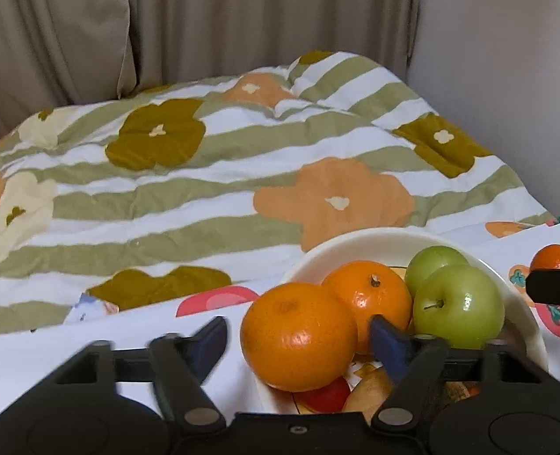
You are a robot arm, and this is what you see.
depth of the cream bowl near <519, 317> Answer: around 7.4 in
How far into the scene is the large orange near <299, 334>, counting from the camera? Answer: around 5.3 in
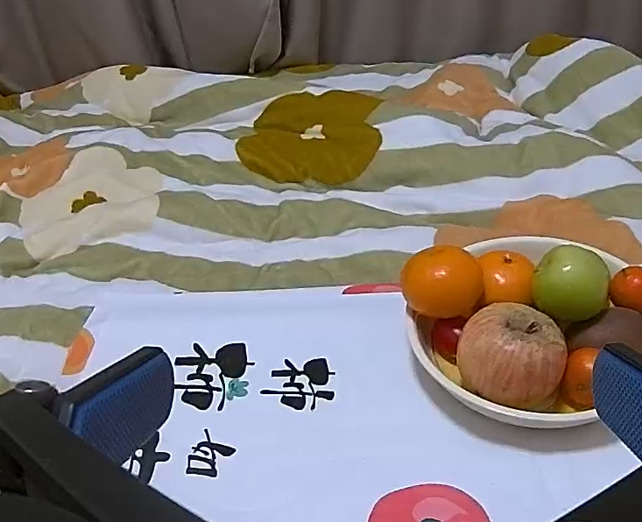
depth of the green apple near <569, 281> Answer: around 16.7 in
How far into the scene is the flowered striped quilt near <305, 157>, counting from the camera? Answer: around 42.9 in
